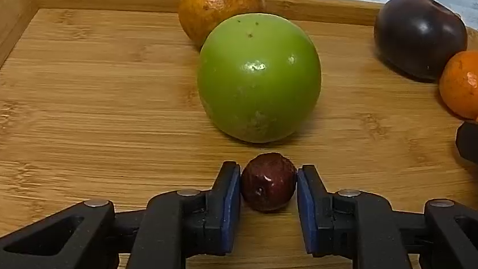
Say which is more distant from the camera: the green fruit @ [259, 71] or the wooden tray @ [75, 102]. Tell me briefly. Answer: That's the wooden tray.
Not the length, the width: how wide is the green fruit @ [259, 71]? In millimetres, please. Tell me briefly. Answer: Maybe 54 mm.
